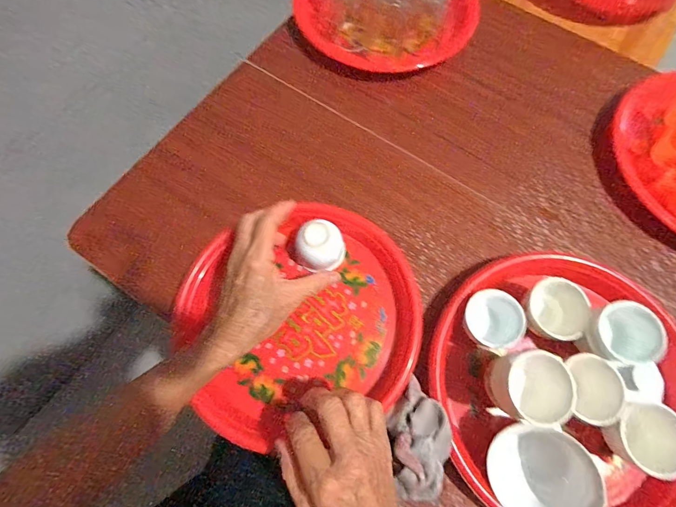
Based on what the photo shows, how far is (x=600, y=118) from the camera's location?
42.5cm

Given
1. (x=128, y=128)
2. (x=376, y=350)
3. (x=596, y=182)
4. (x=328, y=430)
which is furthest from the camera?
(x=128, y=128)

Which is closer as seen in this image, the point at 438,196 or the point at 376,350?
the point at 376,350

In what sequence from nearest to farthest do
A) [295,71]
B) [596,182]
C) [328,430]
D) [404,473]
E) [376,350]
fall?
[328,430]
[404,473]
[376,350]
[596,182]
[295,71]

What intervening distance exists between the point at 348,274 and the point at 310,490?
0.200m

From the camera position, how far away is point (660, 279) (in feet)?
1.188

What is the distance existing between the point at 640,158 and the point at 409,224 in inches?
11.19

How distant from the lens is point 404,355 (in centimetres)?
34.1

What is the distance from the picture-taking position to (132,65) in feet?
1.807

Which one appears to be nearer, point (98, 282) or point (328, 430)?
point (328, 430)

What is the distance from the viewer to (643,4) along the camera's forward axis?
50.8 cm

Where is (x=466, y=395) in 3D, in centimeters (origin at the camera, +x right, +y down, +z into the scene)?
(12.8, 14.0, 34.2)

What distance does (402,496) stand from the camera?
31.3 centimetres

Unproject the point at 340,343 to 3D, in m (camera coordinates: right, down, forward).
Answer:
(0.004, 0.093, 0.366)

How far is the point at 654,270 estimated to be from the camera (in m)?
0.367

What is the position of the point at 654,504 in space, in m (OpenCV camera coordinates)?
(0.270, 0.214, 0.285)

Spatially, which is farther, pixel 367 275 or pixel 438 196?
pixel 438 196

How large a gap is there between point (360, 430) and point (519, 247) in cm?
26.9

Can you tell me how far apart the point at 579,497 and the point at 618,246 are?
25.9 cm

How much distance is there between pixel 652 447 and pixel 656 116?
0.365m

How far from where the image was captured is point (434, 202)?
1.395 feet

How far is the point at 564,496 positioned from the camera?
0.954 ft
